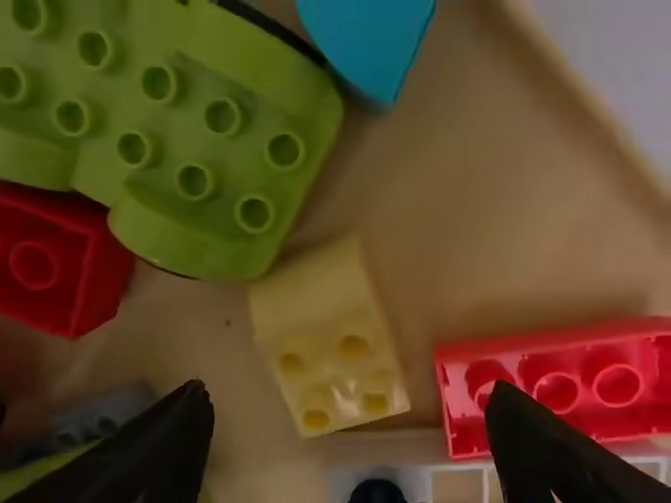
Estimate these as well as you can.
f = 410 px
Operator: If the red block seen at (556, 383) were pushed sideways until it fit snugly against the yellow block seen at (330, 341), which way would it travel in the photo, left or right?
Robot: left
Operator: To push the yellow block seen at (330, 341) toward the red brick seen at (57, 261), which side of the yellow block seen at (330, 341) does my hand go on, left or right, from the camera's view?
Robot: right
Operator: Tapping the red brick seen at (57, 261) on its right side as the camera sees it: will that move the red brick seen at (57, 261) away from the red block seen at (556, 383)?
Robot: yes
